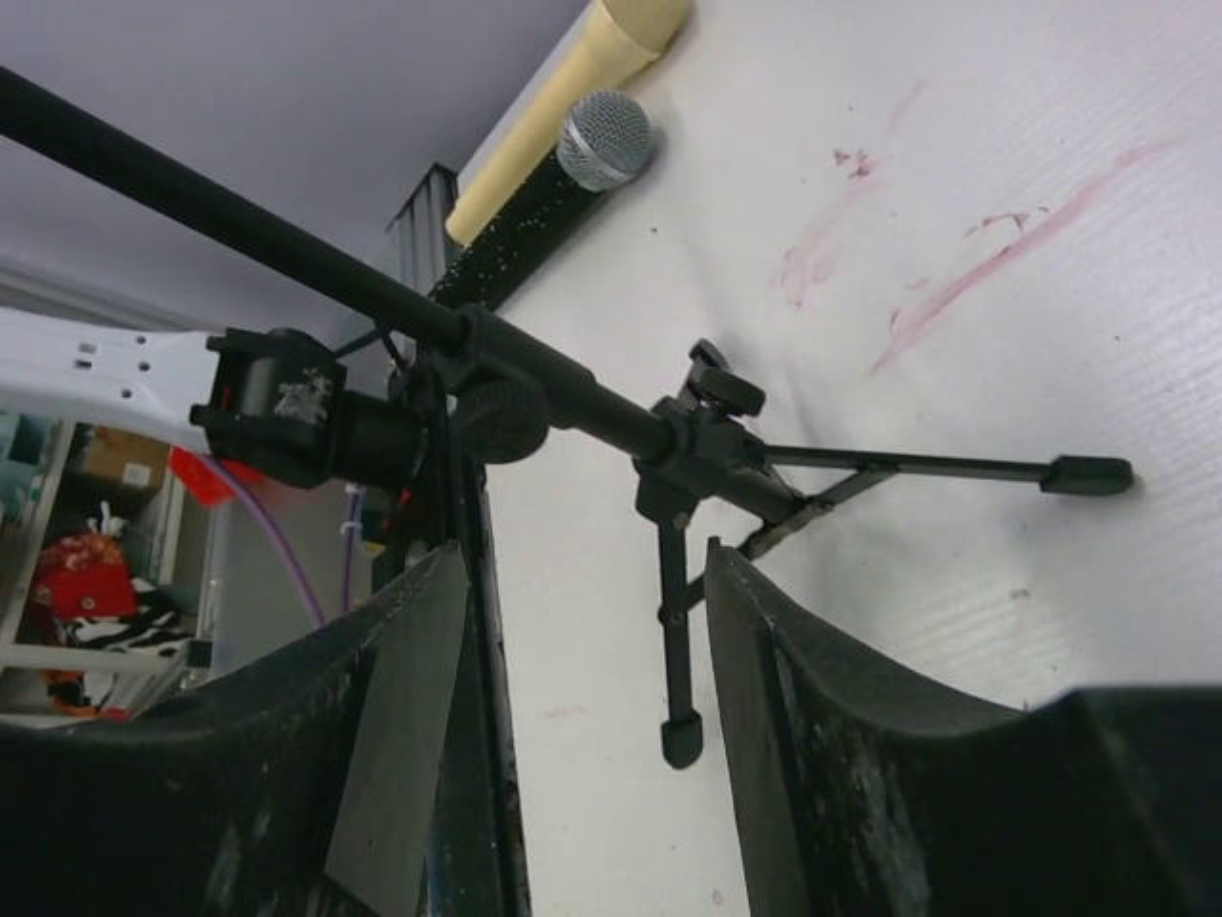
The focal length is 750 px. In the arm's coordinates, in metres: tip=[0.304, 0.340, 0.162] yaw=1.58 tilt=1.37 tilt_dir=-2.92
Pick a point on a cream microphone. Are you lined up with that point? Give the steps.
Cream microphone: at (625, 37)
Spot straight below the gripper: (927, 646)
Offset right in the picture ≈ -0.096 m
Offset up in the picture ≈ 0.350 m
Picture right, in the arm's axes = (cos(yaw), sin(yaw)) = (cos(1.58), sin(1.58)) = (-0.009, 1.000)
Picture up, in the arm's axes = (-sin(yaw), cos(yaw)) = (-1.000, -0.009)
Move = offset right × picture right + offset up × picture up = -0.096 × (-0.009, 1.000) + 0.350 × (-1.000, -0.009) = (-0.349, -0.099) m
Goal = tip + move = (0.304, 0.340) + (-0.349, -0.099) = (-0.045, 0.241) m
Length of the move = √((-0.349)² + (-0.099)²) = 0.363 m
Lined up (within 0.02 m)? 0.363 ≥ 0.02, so no
